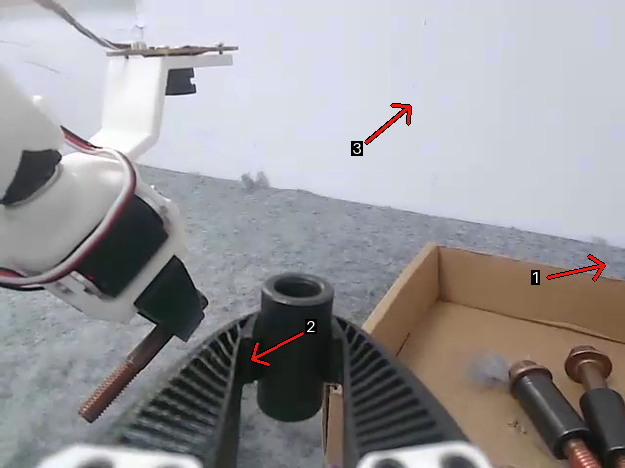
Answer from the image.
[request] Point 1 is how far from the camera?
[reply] Approximately 33.0 cm.
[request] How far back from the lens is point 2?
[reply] Approximately 11.1 cm.
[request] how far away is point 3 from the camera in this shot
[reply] Approximately 41.2 cm.
